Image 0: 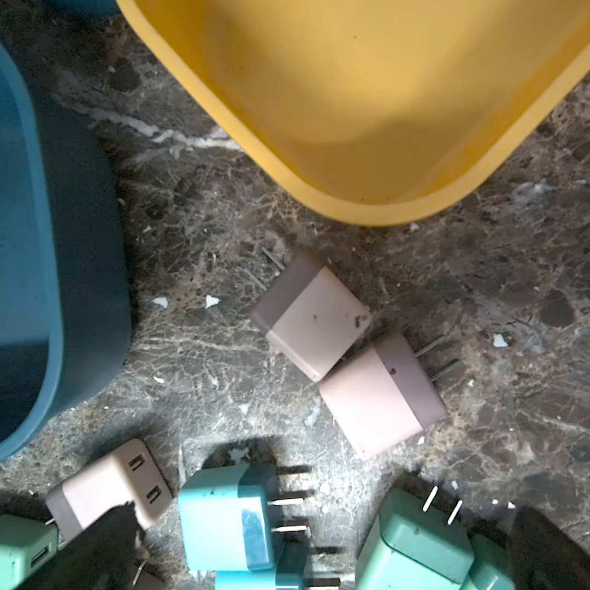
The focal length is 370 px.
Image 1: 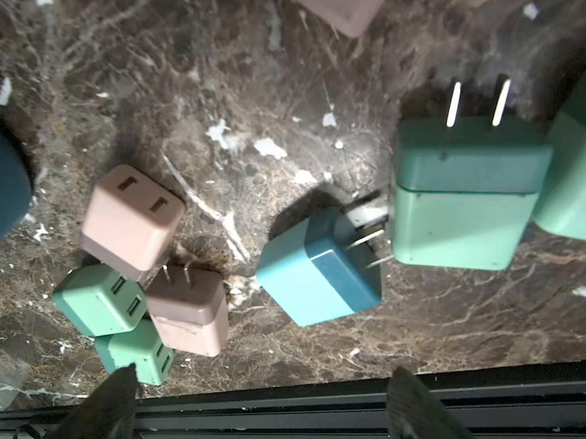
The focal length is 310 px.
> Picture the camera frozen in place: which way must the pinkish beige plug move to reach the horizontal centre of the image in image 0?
left
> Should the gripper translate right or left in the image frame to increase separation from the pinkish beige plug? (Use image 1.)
right
